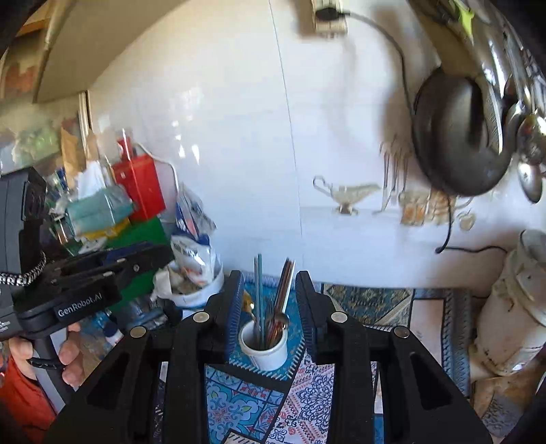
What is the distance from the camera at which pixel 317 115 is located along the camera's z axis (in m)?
0.347

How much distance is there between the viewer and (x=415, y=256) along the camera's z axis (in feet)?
1.271

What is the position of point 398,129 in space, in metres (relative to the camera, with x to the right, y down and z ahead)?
(0.237, -0.173, 0.296)

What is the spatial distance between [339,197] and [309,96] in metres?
0.210

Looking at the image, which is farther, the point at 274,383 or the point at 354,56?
the point at 274,383

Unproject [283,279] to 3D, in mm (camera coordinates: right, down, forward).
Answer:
(32, 105, 403)

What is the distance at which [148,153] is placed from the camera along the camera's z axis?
530 mm

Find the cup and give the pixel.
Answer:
(263, 348)

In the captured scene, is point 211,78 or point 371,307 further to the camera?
point 371,307

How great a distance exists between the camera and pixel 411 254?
39.0 cm

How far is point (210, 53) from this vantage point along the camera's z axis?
348 mm

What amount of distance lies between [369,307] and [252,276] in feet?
1.114

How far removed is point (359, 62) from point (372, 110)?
0.095m

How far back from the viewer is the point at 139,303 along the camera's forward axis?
1.597 feet

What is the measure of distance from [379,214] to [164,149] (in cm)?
57.9

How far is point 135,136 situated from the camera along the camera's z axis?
0.547 meters

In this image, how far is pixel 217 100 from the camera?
40.4 cm

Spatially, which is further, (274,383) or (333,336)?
(274,383)

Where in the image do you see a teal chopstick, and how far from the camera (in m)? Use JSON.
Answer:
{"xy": [260, 285], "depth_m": 0.414}
